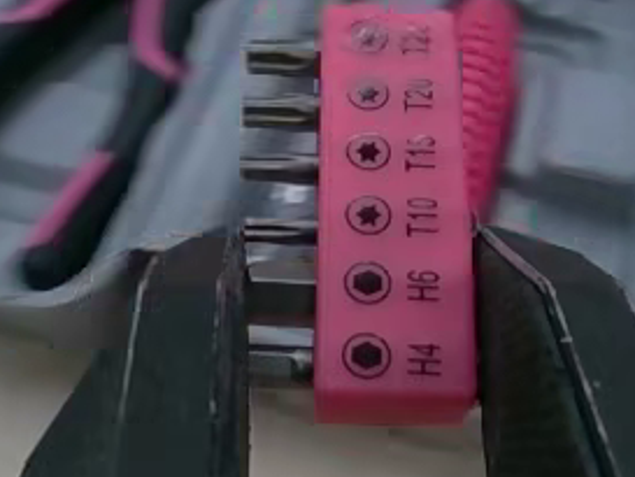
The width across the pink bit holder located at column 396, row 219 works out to 0.016 m.
